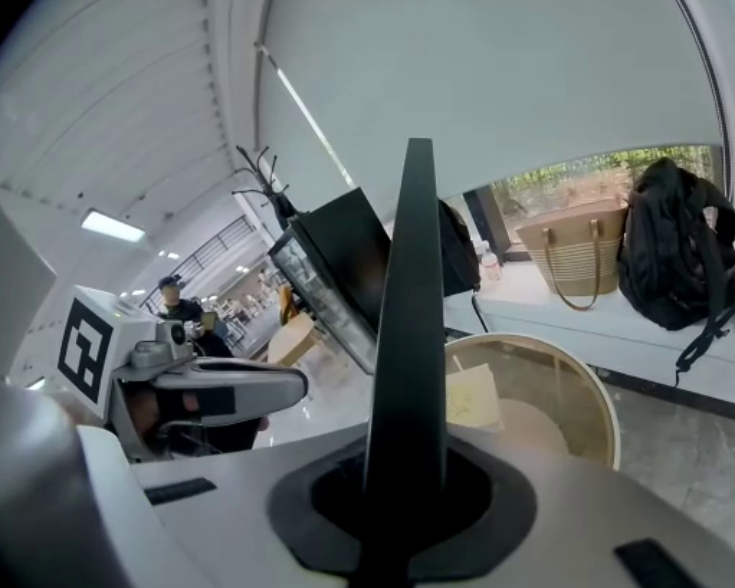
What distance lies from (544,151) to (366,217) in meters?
0.840

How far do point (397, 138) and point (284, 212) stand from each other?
2.670 feet

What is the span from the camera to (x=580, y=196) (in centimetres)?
64.1

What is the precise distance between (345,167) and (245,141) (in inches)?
88.79

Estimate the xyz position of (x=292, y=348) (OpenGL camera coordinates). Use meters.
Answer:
(-0.607, -0.428, -1.704)

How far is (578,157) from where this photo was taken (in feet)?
1.323

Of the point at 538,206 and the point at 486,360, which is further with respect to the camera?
the point at 538,206

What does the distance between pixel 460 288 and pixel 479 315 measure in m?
0.159

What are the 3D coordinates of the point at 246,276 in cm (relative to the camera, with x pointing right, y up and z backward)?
(-257.5, 38.7, -448.5)

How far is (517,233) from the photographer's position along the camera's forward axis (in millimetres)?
640

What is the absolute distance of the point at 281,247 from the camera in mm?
1133

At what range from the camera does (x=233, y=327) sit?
4.350 m

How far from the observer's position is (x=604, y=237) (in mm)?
373

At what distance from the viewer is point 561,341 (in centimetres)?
60.6

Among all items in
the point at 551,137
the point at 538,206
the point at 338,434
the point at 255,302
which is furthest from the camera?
the point at 255,302

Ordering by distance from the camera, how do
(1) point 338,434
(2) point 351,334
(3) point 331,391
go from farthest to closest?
(3) point 331,391 > (2) point 351,334 > (1) point 338,434

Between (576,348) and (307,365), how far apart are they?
99.04 inches

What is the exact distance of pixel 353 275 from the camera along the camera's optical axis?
1097 millimetres

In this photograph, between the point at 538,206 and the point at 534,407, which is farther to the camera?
the point at 538,206

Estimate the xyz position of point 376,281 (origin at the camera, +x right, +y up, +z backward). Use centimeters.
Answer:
(4.5, 6.9, -115.9)

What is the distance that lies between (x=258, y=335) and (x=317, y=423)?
3.375m

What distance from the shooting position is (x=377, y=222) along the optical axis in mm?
1150

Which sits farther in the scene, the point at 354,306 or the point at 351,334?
the point at 351,334
